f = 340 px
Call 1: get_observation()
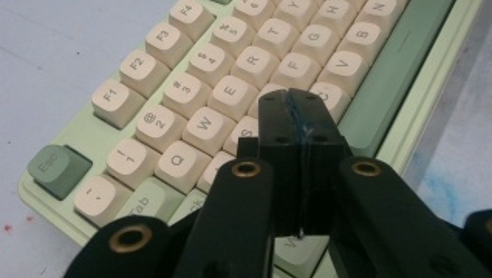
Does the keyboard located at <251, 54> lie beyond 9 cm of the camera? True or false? True.
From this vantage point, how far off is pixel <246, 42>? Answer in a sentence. The camera is 16.1 cm from pixel <246, 42>.
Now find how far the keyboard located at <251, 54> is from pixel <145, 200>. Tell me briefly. Estimated: 7.8 cm.
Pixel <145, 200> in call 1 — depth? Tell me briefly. 13.1 cm, roughly.
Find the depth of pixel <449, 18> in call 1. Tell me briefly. Looks like 14.9 cm.
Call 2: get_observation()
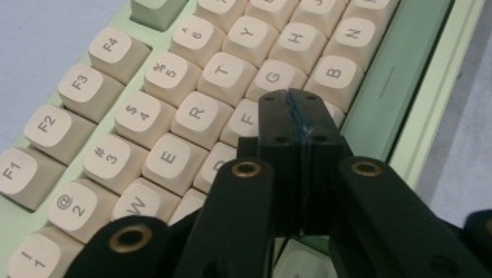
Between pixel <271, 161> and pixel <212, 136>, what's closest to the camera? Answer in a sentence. Pretty sure it's pixel <271, 161>.
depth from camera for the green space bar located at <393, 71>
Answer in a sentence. It's 11.3 cm away.
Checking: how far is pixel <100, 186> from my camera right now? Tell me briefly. Looks like 11.9 cm.
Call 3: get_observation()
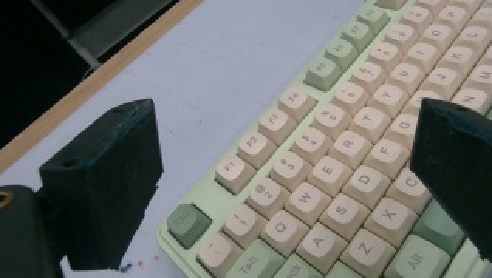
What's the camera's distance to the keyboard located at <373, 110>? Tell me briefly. 18.0 cm.
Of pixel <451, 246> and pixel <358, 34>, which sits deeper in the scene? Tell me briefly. Farther: pixel <358, 34>
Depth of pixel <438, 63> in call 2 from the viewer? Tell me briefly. 11.8 cm, roughly.
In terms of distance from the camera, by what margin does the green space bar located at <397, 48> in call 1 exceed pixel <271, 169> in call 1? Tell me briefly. 6.6 cm behind.
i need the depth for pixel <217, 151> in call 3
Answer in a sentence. It's roughly 25.7 cm from the lens.
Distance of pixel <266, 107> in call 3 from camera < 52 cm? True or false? True.
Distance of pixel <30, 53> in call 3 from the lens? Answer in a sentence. It's 150.5 cm away.
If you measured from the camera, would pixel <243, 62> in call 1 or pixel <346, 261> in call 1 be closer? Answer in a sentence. It's pixel <346, 261> in call 1.
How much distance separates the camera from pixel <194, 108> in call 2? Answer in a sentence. It's about 12.2 cm away.
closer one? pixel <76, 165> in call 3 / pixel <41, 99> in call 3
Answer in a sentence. Pixel <76, 165> in call 3 is the nearer one.
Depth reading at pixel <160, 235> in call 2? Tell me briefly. Estimated at 6.2 cm.
